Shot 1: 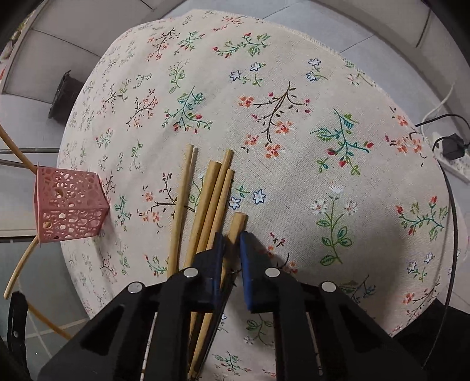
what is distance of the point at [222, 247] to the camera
11cm
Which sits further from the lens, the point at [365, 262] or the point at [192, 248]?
the point at [192, 248]
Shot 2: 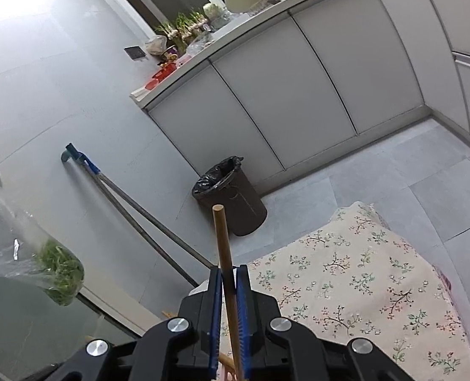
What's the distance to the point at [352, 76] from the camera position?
98cm
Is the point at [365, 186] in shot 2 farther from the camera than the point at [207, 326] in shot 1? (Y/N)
Y
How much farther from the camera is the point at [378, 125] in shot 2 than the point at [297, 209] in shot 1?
97cm
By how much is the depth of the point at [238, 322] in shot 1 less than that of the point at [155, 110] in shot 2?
107cm
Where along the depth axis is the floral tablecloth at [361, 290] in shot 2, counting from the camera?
38cm
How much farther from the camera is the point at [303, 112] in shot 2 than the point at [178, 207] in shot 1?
97cm
